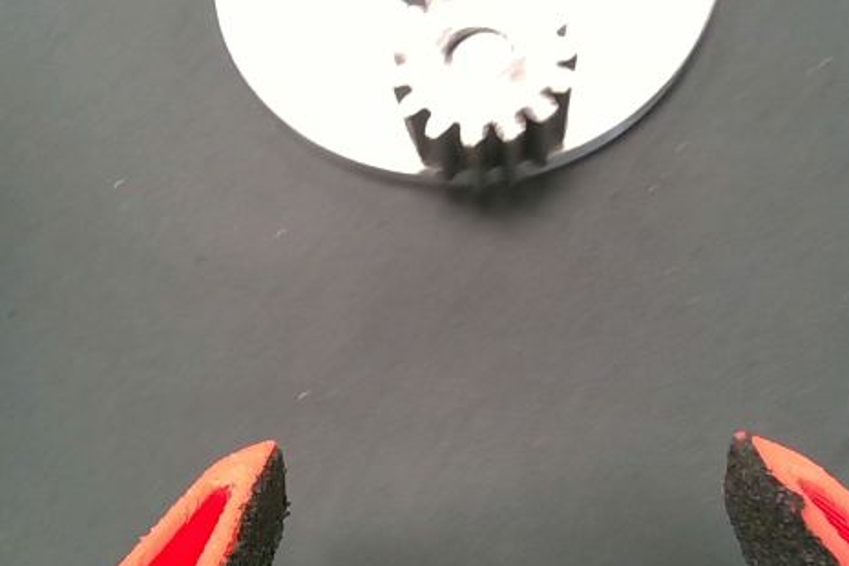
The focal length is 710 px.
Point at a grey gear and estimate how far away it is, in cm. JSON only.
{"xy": [484, 62], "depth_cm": 15.0}
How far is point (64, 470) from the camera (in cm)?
17.2
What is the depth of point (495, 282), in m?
0.175
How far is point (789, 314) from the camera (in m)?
0.167
